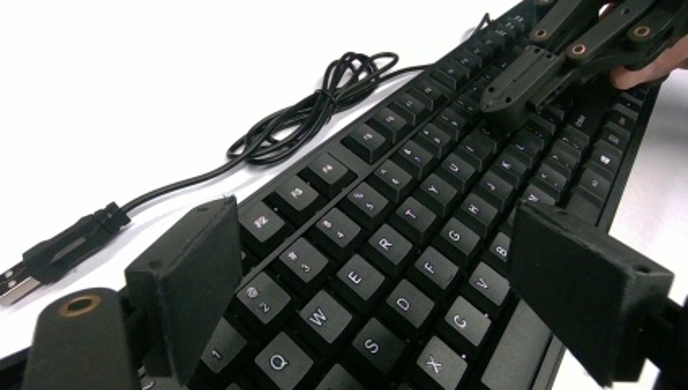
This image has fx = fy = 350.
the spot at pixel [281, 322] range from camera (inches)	4.5
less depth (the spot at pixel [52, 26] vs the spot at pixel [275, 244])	spot at pixel [275, 244]
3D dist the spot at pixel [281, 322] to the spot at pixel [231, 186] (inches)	3.0
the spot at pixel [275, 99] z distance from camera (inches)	8.1
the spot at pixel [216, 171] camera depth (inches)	6.1
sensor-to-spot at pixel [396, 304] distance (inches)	4.8
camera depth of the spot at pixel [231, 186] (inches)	6.5
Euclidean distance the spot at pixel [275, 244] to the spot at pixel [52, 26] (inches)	8.4
